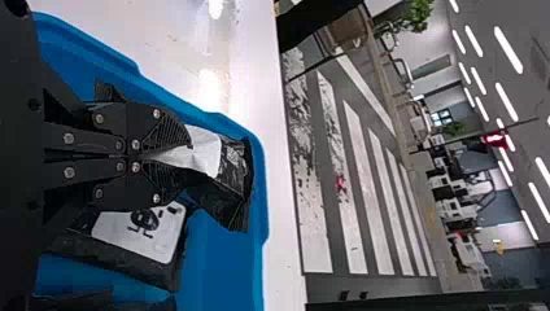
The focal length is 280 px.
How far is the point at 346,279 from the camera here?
2.208 m

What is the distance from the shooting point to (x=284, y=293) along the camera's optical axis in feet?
1.307

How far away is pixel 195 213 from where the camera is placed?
313mm

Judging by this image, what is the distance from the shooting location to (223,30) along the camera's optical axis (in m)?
0.496

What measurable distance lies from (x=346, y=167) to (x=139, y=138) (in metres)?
3.028

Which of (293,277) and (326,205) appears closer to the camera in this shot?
(293,277)

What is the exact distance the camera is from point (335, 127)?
10.358 feet

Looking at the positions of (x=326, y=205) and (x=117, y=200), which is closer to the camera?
(x=117, y=200)

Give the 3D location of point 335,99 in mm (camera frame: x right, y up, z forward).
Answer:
(702, 690, 3510)

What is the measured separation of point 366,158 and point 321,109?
118.6cm

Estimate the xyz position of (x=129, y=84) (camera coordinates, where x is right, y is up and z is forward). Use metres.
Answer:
(-0.122, 0.057, 0.228)

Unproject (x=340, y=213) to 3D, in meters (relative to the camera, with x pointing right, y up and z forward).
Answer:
(0.551, -0.527, 2.519)

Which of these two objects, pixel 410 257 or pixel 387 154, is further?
pixel 387 154

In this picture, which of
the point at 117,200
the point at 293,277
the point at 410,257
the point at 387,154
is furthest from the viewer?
the point at 387,154

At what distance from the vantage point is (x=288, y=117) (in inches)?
90.38

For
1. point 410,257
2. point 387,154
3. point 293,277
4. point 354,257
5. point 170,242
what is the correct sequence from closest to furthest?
point 170,242, point 293,277, point 354,257, point 410,257, point 387,154

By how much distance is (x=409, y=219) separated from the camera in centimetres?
469.3

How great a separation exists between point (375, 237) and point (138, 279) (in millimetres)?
3155

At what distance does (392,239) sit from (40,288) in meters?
3.852

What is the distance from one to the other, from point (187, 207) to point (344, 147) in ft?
9.992

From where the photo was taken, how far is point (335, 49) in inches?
101.21

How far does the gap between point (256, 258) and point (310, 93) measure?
106.86 inches

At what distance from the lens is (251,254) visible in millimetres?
280
